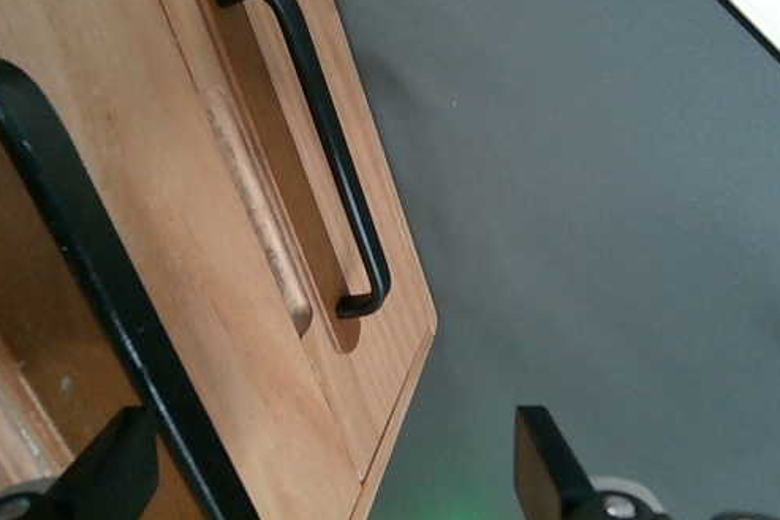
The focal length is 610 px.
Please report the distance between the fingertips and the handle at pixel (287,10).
17.4 cm.

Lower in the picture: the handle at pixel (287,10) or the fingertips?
The fingertips.

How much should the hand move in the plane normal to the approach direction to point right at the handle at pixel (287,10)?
2.5 cm left and 12.3 cm up.

